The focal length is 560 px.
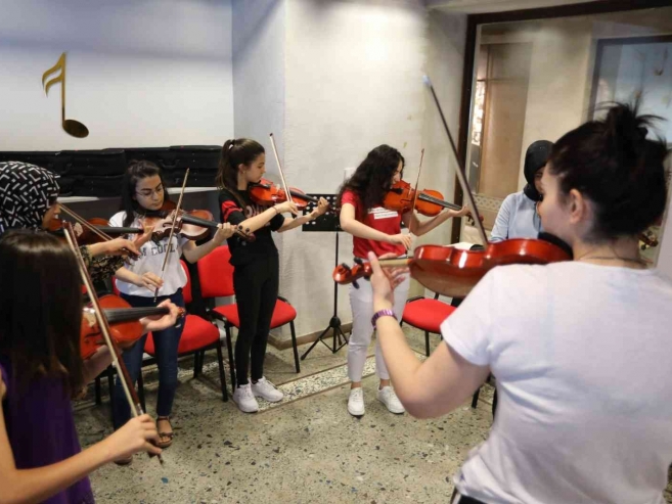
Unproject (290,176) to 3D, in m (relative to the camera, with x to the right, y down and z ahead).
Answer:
(-0.30, -0.50, 3.72)

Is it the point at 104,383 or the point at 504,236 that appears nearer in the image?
the point at 504,236

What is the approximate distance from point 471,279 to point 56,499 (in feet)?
3.78

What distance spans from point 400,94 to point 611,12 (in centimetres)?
142

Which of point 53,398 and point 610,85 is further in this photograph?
point 610,85

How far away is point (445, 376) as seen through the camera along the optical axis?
99 centimetres

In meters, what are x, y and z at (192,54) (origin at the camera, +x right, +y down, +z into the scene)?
(-0.98, -1.34, 3.82)

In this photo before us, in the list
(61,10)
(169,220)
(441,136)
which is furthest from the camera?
(441,136)

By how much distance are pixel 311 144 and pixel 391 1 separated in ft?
3.84

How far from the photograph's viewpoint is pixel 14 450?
1.25 meters

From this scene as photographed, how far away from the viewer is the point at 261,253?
2.99m

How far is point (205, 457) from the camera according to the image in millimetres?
2772

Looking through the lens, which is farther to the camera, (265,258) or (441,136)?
(441,136)

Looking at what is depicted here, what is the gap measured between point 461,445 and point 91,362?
2061 mm

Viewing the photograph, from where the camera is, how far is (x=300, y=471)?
2.69m

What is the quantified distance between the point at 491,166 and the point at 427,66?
2.98ft

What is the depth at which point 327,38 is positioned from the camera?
370 centimetres

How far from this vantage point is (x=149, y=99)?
145 inches

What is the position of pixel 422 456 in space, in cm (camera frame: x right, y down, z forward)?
(43, 102, 284)

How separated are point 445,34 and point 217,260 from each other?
2450 millimetres

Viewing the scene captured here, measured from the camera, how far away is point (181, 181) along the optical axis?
351 cm

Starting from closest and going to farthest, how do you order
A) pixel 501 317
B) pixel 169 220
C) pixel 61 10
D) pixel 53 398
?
pixel 501 317
pixel 53 398
pixel 169 220
pixel 61 10

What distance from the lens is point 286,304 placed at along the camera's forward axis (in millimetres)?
3559
